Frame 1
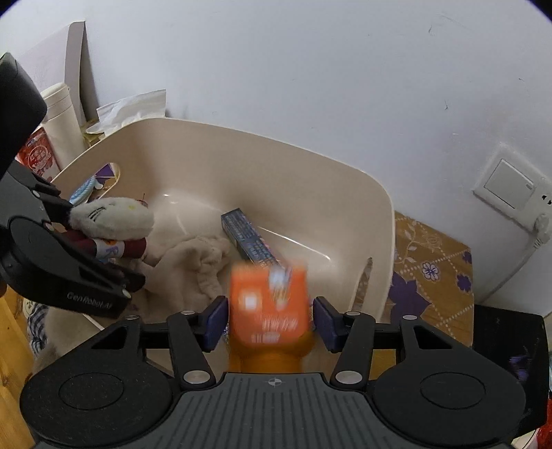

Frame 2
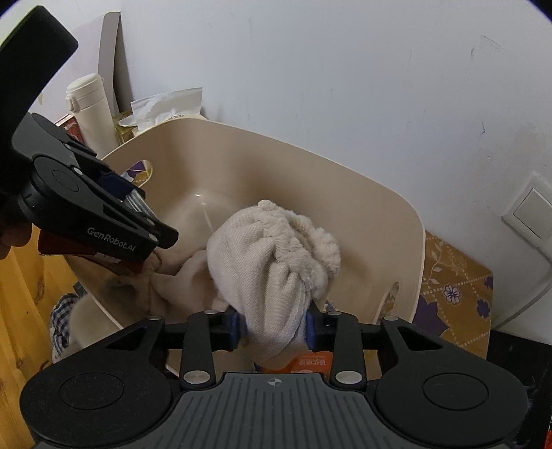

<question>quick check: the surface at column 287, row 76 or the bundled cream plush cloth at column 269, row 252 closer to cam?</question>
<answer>The bundled cream plush cloth at column 269, row 252</answer>
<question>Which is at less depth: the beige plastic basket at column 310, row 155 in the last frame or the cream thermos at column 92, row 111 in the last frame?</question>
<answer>The beige plastic basket</answer>
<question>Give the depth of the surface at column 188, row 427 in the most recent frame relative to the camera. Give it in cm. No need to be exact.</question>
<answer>4cm</answer>
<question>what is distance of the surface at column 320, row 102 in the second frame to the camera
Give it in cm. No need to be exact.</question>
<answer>31cm</answer>
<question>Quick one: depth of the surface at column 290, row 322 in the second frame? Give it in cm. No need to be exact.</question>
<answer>11cm</answer>
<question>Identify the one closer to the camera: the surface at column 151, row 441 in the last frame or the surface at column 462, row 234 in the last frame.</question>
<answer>The surface at column 151, row 441 in the last frame</answer>
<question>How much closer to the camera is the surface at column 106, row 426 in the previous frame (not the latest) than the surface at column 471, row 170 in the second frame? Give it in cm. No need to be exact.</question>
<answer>22cm</answer>
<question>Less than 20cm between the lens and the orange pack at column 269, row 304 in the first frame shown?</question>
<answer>Yes</answer>
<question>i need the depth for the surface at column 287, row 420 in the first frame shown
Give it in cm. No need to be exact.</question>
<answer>4cm</answer>
